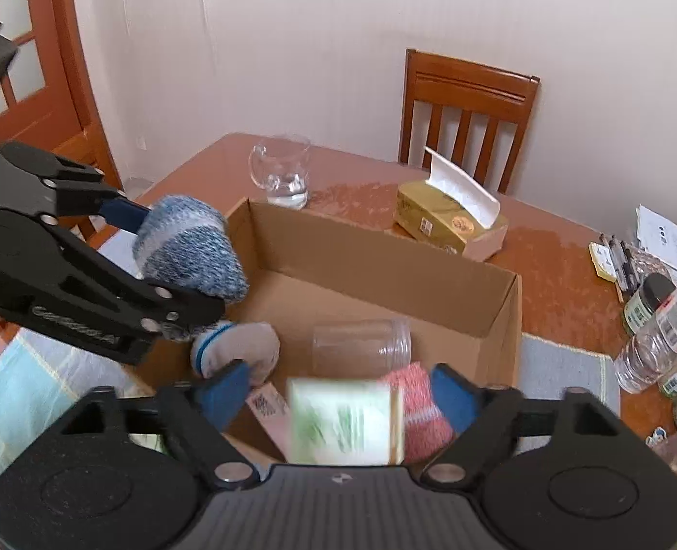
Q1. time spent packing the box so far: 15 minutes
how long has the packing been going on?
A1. the packing has been going on for 15 minutes.

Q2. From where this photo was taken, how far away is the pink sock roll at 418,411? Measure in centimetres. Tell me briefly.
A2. In this image, the depth of the pink sock roll at 418,411 is roughly 28.3 cm.

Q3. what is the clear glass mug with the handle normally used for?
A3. drinking from

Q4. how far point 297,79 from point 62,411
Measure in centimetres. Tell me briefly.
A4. From point 297,79 to point 62,411 it is 116.3 cm.

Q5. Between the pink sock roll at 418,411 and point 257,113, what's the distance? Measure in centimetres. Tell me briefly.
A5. Point 257,113 lies at a distance from the pink sock roll at 418,411 of about 127.4 cm.

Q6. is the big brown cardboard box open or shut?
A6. the big brown cardboard box is open at the top.

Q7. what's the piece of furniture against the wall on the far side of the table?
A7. a wooden chair

